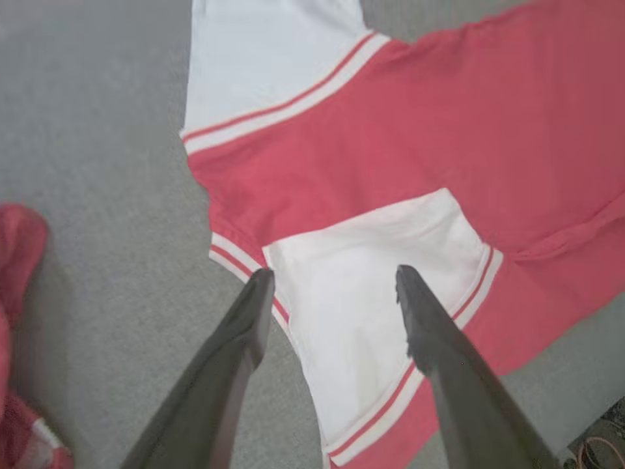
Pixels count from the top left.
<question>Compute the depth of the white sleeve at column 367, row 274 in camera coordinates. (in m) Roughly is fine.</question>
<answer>About 0.19 metres.</answer>
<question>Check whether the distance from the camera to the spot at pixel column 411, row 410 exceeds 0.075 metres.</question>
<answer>Yes.</answer>
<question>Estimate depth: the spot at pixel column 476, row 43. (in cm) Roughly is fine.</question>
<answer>About 23 centimetres.</answer>
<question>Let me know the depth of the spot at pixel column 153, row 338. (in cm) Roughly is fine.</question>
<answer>About 20 centimetres.</answer>
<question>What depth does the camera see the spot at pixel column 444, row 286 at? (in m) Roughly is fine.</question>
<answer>About 0.19 metres.</answer>
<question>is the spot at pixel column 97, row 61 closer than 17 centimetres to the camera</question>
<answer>No.</answer>
